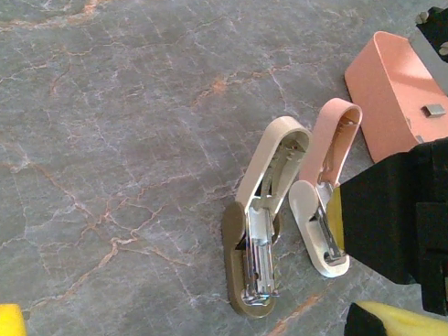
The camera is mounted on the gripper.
Estimate the left/right move needed to align the gripper with the salmon-pink tray at (389, 88). Measure in centimetres. Positive means right. -> +16.7
In the photo, does the small grey bar at (436, 108) appear to the left of the hand? -> No
What is the projected distance from the fingertips to the beige stapler at (262, 244) along the approach direction, in centimetres? -> 10.6
